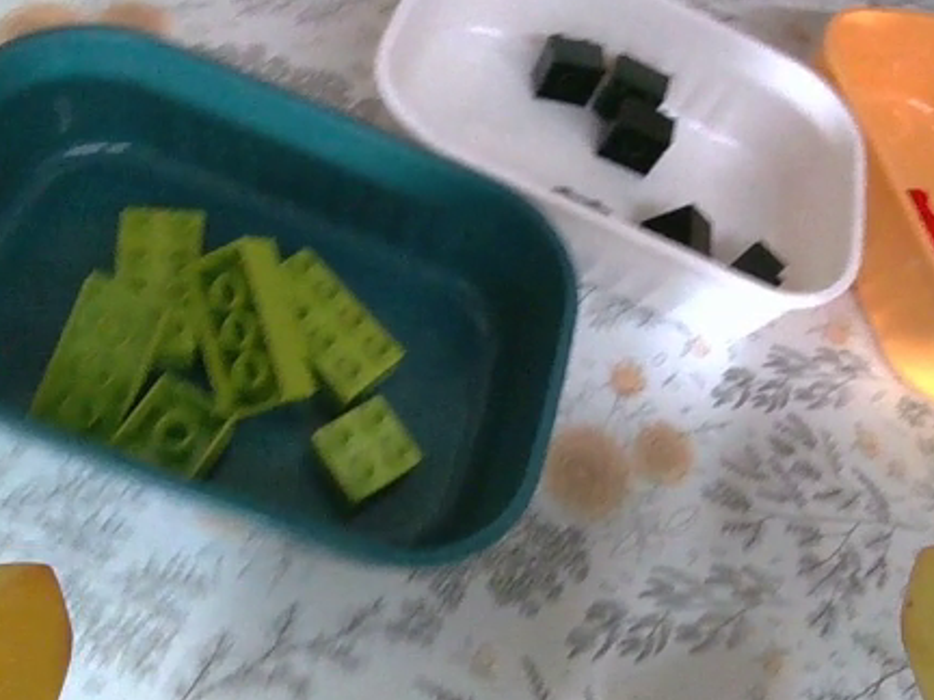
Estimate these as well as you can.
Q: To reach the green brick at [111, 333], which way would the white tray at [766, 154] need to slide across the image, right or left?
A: Left.
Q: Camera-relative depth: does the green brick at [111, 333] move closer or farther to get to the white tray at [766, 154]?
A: Farther.
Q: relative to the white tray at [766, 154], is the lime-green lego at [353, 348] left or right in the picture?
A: Left.
